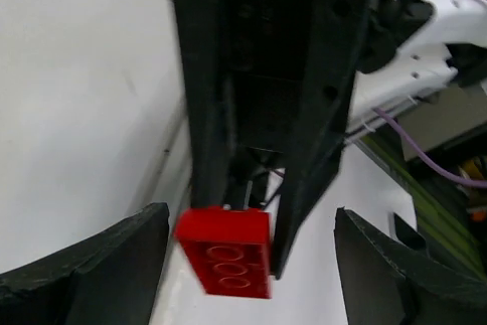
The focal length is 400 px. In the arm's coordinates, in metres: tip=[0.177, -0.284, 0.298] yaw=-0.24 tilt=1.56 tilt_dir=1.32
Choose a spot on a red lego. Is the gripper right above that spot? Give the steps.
Red lego: pixel (226, 251)
Where the gripper would land: (248, 215)
Error right in the image ≈ -0.001 m
Error up in the image ≈ -0.012 m
Image right, in the arm's axes = (cos(yaw), sin(yaw)) = (cos(-0.24), sin(-0.24)) = (0.971, -0.238)
Image up, in the arm's axes = (-sin(yaw), cos(yaw)) = (0.238, 0.971)
Move = error right × image right + error up × image up = -0.001 × (0.971, -0.238) + (-0.012) × (0.238, 0.971) = (-0.004, -0.011) m
New position = tip + move = (0.177, -0.284) + (-0.004, -0.011) = (0.173, -0.295) m
Distance to move = √((-0.004)² + (-0.011)²) = 0.012 m
Lined up (within 0.02 m)? 0.012 < 0.02, so yes
